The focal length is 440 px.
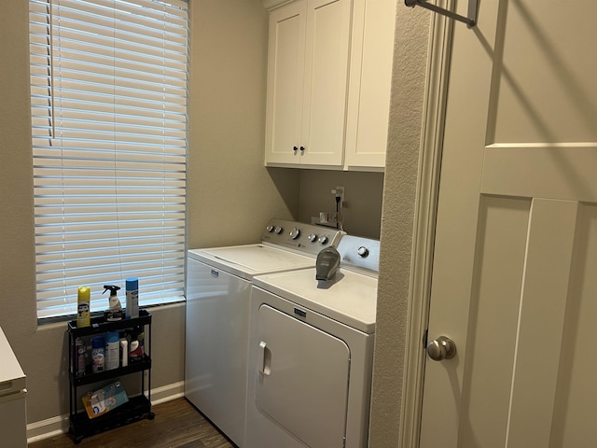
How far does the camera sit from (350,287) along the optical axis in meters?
1.98

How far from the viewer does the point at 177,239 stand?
275 cm

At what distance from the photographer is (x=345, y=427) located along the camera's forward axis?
159cm

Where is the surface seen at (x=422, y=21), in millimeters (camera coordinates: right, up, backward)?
(329, 537, -1176)

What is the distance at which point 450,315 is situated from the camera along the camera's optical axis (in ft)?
3.74

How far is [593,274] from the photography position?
2.96ft

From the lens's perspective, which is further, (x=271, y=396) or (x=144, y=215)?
(x=144, y=215)

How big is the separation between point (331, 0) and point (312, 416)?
6.61ft

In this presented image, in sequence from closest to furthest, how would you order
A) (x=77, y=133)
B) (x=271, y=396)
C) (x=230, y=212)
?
1. (x=271, y=396)
2. (x=77, y=133)
3. (x=230, y=212)

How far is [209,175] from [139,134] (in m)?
0.47

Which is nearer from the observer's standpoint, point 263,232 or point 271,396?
point 271,396

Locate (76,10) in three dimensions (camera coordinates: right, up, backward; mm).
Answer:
(-1128, 1081, -2242)

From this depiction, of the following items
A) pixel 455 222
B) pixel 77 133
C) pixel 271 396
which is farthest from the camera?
pixel 77 133

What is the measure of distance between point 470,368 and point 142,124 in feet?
7.08

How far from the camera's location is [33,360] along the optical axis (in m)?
2.28

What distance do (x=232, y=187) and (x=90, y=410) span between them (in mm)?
1499

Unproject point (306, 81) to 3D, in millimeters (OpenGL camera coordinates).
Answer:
(45, 816, -2535)

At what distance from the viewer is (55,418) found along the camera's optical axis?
7.77ft

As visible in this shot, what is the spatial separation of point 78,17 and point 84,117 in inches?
19.5

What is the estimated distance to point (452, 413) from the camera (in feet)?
3.74

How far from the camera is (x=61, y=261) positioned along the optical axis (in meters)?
2.36

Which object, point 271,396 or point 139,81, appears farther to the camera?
point 139,81

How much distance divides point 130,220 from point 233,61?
1.16 m
